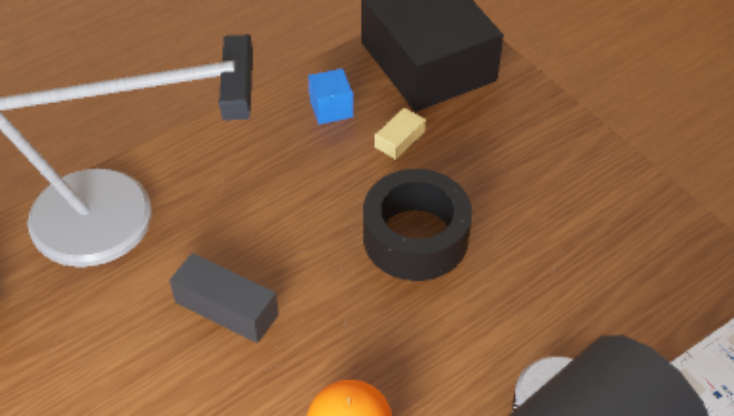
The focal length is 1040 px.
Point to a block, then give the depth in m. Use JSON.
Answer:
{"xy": [400, 133], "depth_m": 1.183}

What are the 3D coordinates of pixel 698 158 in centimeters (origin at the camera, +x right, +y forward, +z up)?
(66.5, 206.5, 9.9)

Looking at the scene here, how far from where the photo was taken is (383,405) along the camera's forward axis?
926 millimetres

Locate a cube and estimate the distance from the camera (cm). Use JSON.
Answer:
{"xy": [329, 95], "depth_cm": 119.4}

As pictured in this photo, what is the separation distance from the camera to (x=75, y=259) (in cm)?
108.2

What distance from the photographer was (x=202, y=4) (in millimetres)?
2352

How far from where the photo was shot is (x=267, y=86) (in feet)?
4.140

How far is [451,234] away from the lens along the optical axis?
1.060 meters

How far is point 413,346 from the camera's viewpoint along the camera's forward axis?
3.387 feet

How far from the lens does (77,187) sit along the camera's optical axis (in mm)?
1139

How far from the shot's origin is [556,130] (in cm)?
121.7

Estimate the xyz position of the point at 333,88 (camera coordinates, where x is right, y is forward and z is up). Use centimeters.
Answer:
(-3.7, 120.2, 13.7)
